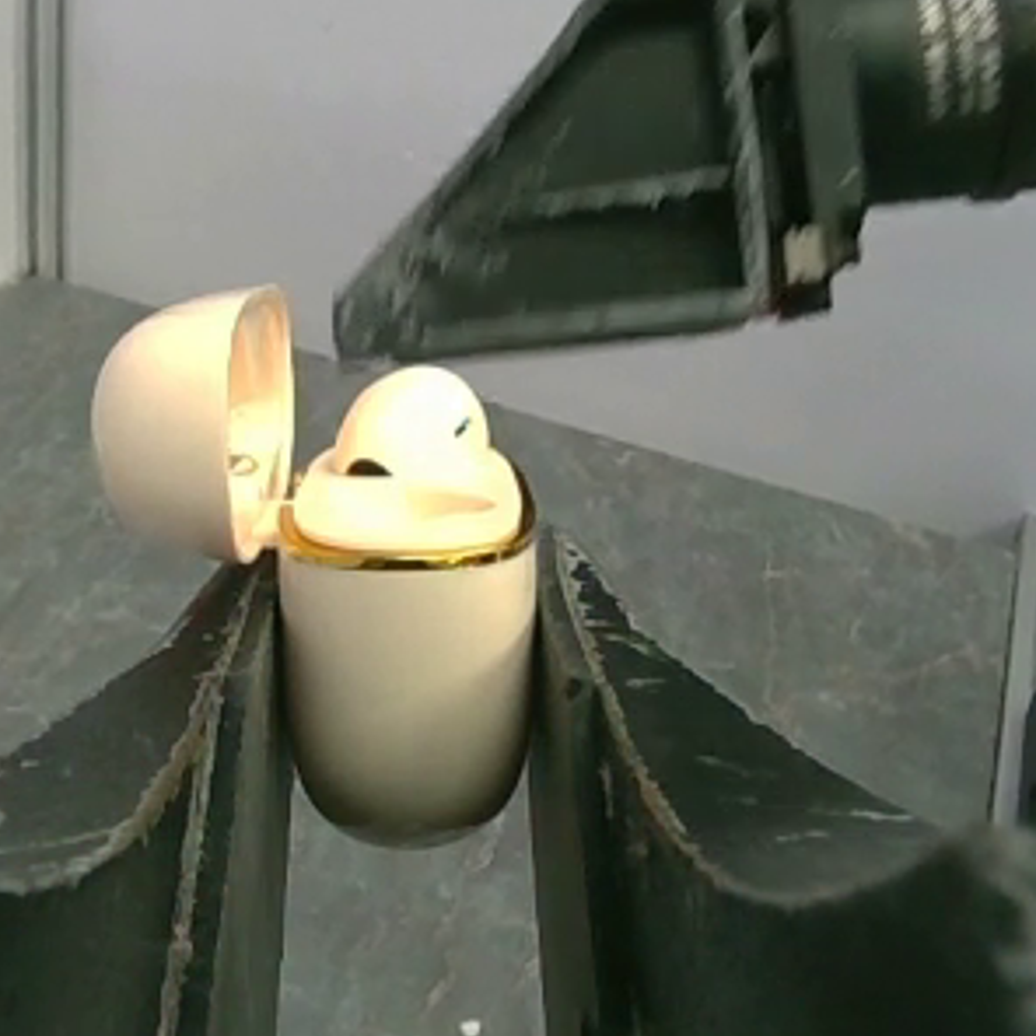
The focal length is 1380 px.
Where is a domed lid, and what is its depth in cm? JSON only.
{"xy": [197, 386], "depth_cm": 11.1}
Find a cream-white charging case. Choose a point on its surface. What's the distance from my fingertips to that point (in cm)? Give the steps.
Where the fingertips would meet: pixel (417, 567), depth ≈ 14.9 cm
Cream-white charging case: pixel (407, 565), depth ≈ 10.8 cm
Ahead = object depth − fingertip depth = 10.8 − 14.9 = -4.1 cm
Right of the fingertips ≈ 0.0 cm
Down from the fingertips ≈ -0.5 cm
Total distance = √(ahead² + right² + down²) = √((-4.1)² + 0.0² + (-0.5)²) = 4.1 cm
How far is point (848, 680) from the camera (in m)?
0.66
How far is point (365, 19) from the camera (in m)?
0.89
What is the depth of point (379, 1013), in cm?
45.0
